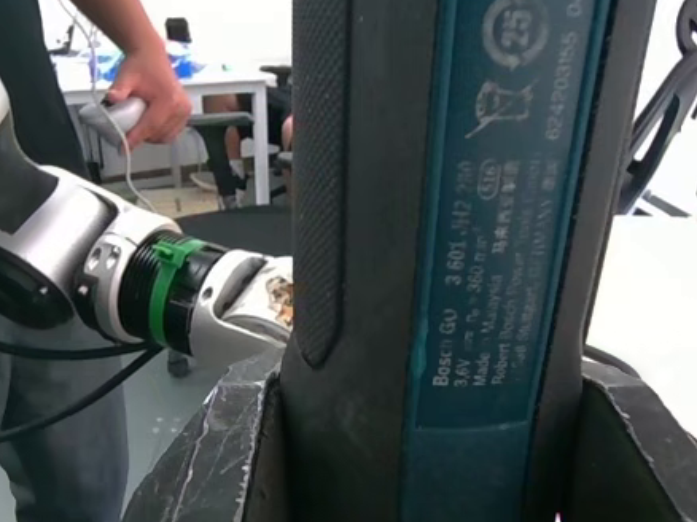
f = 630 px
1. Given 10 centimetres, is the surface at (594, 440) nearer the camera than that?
yep
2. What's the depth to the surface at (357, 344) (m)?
approximately 0.065 metres
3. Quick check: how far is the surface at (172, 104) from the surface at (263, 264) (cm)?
approximately 48.7 centimetres
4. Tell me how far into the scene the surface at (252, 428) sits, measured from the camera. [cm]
approximately 6.7 centimetres
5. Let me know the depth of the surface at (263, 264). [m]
approximately 0.285 metres
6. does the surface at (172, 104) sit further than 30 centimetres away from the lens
yep
